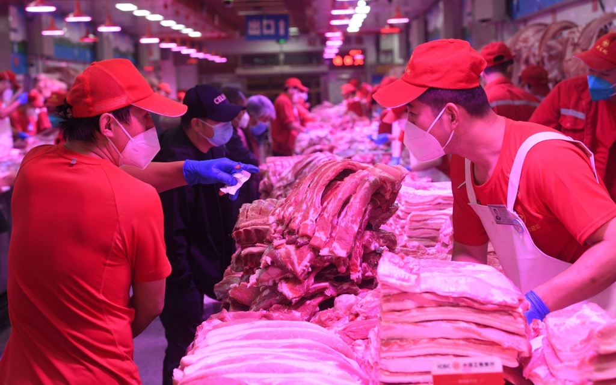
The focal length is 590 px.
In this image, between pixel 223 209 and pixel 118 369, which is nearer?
pixel 118 369

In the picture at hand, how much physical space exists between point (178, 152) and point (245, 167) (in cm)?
87

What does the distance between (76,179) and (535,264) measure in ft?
5.43

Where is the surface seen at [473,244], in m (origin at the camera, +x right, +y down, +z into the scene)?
(0.68, 0.21, 2.45)

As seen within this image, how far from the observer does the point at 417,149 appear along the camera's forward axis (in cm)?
230

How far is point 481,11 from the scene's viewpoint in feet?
38.4

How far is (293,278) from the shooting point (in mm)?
2295

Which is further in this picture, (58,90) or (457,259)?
(58,90)

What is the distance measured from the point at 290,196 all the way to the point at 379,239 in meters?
0.42

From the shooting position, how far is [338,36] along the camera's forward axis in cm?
2428

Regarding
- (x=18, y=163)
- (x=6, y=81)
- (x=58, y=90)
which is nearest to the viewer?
(x=18, y=163)

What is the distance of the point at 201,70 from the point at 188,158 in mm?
31613

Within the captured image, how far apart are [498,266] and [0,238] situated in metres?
5.79

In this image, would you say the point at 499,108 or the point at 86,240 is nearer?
the point at 86,240

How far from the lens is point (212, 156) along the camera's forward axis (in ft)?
13.5

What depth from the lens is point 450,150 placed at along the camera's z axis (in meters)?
2.22

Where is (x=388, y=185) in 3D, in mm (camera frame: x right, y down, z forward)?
(331, -30, 2428)

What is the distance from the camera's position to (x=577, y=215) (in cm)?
186

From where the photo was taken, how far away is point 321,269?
2396 mm

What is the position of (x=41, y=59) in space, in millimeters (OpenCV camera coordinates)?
(-7771, -3881, 17328)

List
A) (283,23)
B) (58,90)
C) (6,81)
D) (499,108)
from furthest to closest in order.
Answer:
(283,23) > (58,90) > (6,81) > (499,108)

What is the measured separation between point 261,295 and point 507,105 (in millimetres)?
3904

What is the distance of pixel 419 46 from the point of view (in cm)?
221
